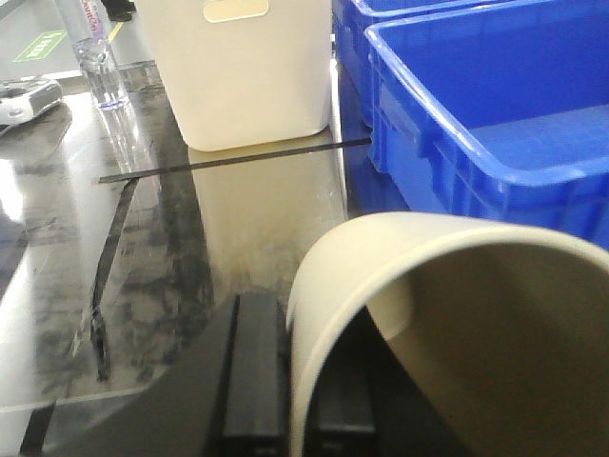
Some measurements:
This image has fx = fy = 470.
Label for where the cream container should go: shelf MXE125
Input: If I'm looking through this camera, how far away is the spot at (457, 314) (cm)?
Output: roughly 15.6 cm
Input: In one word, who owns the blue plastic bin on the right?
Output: Unknown
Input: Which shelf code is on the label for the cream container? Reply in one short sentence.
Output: The label says shelf MXE125.
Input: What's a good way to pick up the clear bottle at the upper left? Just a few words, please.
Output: Gently, around its sides
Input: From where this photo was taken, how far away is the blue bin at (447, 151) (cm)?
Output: roughly 37.3 cm
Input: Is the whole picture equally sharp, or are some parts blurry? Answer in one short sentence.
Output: No, some parts are blurry, especially the dark shape at the bottom edge.
